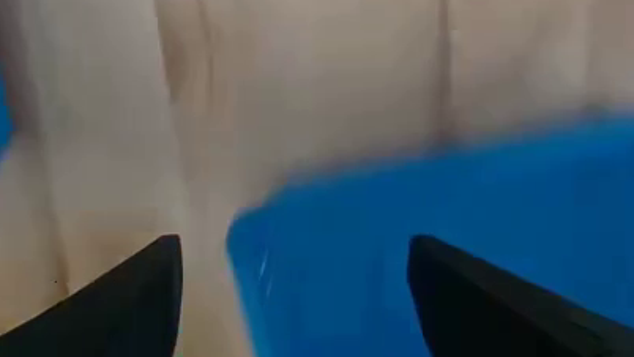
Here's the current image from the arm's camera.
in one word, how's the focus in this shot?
blurry
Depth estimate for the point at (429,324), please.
10.1cm or so.
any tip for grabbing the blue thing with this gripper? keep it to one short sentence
open the jaws and pinch it gently by its rim or edge.
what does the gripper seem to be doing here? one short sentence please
it seems to be moving over a blue container, maybe to pick something up or drop something in.
